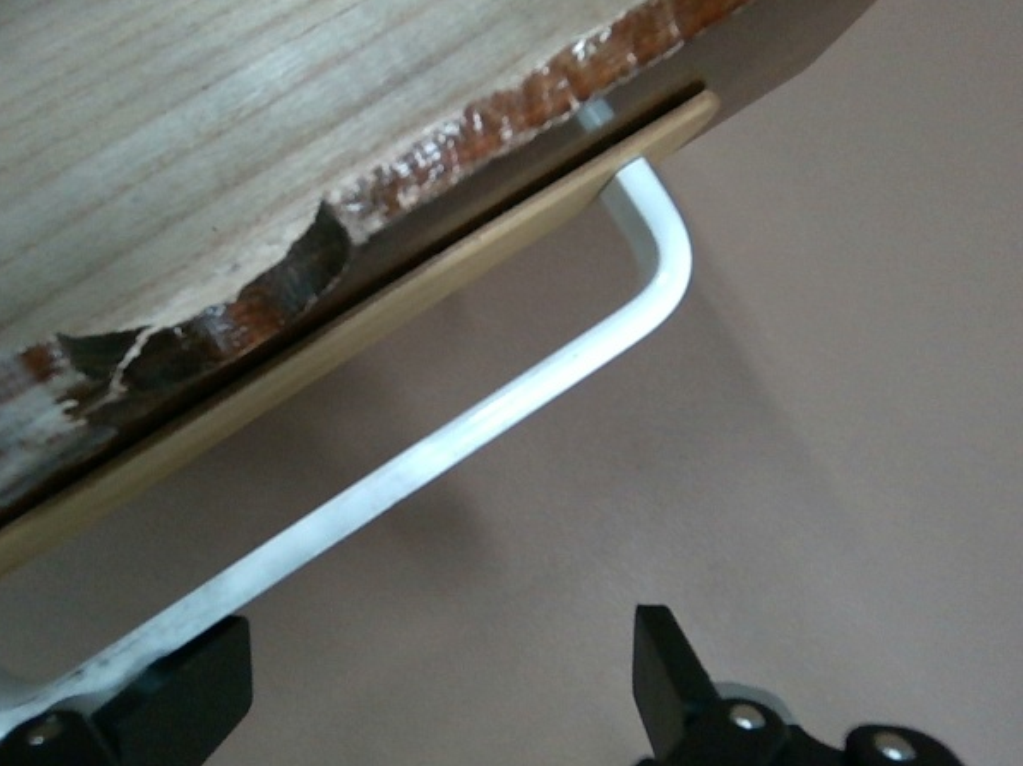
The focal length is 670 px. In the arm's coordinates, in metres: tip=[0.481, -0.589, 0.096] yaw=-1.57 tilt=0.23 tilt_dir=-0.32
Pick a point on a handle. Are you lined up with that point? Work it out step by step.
Handle: pixel (441, 453)
Going straight down, the gripper lands at: (436, 577)
Gap right in the image ~ 0.001 m
Gap up in the image ~ 0.044 m
Image right, in the arm's axes = (cos(yaw), sin(yaw)) = (cos(-1.57), sin(-1.57)) = (0.001, -1.000)
Image up, in the arm's axes = (-sin(yaw), cos(yaw)) = (1.000, 0.001)
Move = gap right * image right + gap up * image up = 0.001 * (0.001, -1.000) + 0.044 * (1.000, 0.001) = (0.044, -0.001) m
Target = tip + move = (0.481, -0.589) + (0.044, -0.001) = (0.525, -0.590) m
Length of the move = sqrt(0.044**2 + (-0.001)**2) = 0.044 m
Lined up (within 0.02 m)? 0.044 >= 0.02, so no
